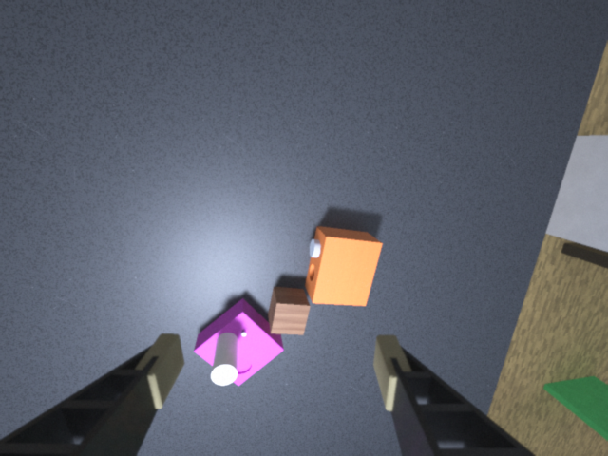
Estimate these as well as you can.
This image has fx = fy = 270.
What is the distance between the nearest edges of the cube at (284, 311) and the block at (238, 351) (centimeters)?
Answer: 1
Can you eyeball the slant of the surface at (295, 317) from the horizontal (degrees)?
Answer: 0
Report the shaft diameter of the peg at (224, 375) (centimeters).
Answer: 3
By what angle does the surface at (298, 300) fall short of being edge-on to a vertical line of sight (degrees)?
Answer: 2
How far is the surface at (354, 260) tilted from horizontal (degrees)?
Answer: 0
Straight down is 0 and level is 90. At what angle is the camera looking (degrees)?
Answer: 21
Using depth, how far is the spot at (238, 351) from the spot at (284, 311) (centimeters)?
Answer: 9
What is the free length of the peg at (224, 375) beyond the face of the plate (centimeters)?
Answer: 5
